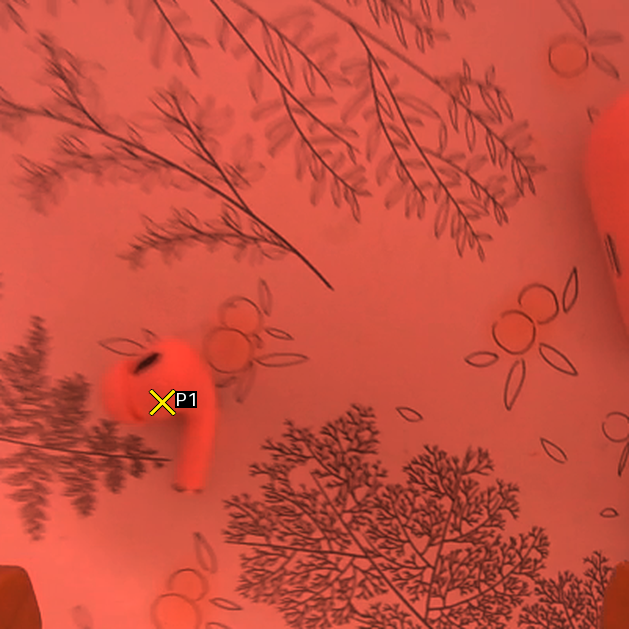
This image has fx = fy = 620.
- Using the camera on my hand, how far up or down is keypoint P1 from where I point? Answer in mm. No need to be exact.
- You need 13 millimeters up.
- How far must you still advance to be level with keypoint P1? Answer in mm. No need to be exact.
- 37 millimeters.
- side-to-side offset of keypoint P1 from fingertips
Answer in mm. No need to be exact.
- Around 31 millimeters to the left.
